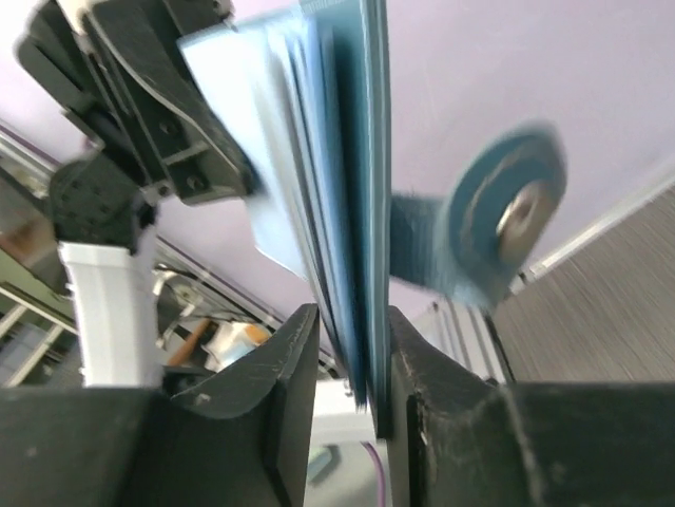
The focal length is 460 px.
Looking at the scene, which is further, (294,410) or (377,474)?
(377,474)

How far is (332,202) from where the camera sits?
0.371ft

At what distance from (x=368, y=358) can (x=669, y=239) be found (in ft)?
1.781

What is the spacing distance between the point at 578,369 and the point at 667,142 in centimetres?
36.8

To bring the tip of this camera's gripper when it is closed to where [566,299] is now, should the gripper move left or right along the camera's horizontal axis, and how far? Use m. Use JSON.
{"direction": "right", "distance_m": 0.295}

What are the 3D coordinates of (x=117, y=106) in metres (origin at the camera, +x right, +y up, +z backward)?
(-0.112, 0.075, -0.237)

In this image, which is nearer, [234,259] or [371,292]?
[371,292]

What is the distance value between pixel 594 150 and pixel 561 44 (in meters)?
0.160

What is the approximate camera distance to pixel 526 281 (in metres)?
0.647

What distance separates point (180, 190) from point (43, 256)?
1.804 ft

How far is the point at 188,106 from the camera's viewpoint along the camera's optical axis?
0.653 feet

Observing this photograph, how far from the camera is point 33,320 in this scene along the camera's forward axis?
148.13 inches

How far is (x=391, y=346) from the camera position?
0.108 meters

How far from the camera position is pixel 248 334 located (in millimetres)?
1128

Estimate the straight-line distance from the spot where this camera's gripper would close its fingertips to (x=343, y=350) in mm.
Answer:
20

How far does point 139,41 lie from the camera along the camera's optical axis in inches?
8.23

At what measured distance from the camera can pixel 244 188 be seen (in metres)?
0.193

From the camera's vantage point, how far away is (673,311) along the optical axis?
0.458m

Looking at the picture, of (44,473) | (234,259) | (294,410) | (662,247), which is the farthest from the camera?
(234,259)

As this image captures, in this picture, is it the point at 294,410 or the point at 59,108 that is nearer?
the point at 294,410

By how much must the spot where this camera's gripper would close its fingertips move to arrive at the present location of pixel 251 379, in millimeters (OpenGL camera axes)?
(-19, -4, 64)

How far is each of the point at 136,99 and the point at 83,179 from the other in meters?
0.115

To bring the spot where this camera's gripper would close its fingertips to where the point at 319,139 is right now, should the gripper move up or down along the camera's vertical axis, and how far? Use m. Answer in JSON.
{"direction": "up", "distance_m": 0.046}

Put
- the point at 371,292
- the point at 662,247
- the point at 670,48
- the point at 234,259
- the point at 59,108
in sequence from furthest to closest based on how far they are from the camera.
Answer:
the point at 234,259 → the point at 59,108 → the point at 670,48 → the point at 662,247 → the point at 371,292

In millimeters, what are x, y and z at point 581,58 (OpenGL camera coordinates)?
(314, 250, -572)

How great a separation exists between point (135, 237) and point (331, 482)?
0.536 meters

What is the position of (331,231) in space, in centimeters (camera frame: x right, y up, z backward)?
(-0.1, 0.5, -11.6)
